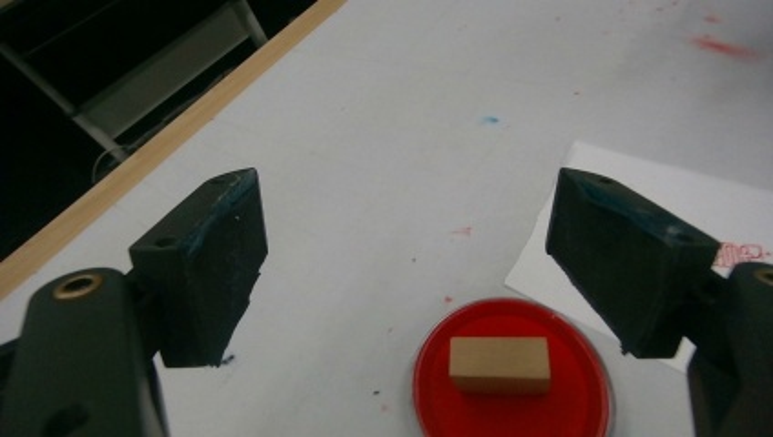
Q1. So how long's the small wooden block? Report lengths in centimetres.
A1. That's around 3.5 cm.

